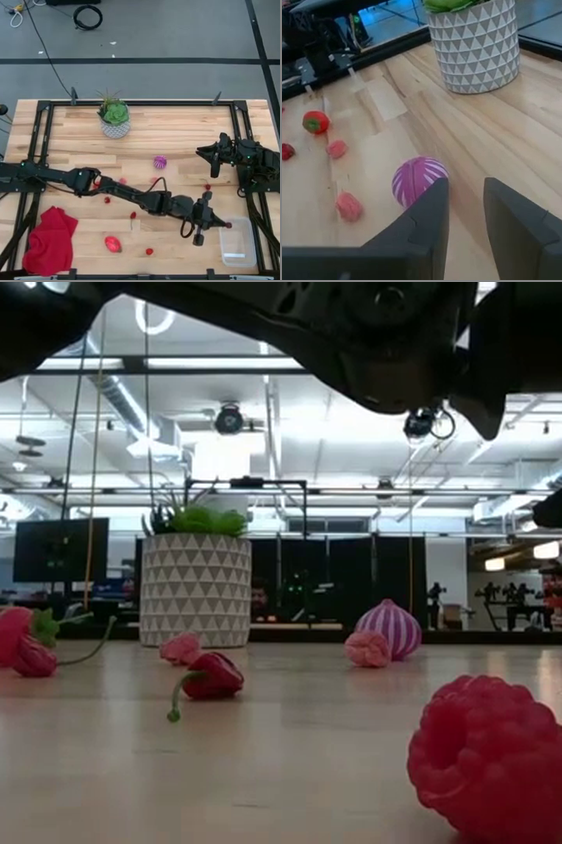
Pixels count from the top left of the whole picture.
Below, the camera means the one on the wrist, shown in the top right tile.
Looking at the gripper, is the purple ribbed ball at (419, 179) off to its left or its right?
left

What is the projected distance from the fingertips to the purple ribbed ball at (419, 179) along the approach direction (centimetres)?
approx. 12.8 cm

